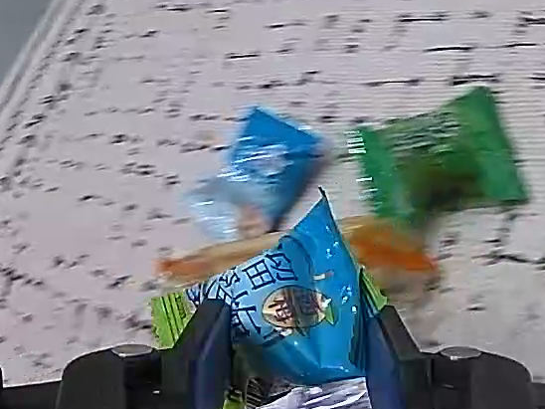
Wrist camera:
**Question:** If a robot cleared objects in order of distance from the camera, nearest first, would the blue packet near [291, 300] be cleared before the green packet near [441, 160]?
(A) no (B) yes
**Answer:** B

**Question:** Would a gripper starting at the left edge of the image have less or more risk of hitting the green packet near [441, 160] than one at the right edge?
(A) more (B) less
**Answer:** B

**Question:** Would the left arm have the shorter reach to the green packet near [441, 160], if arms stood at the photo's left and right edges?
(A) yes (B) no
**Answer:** B

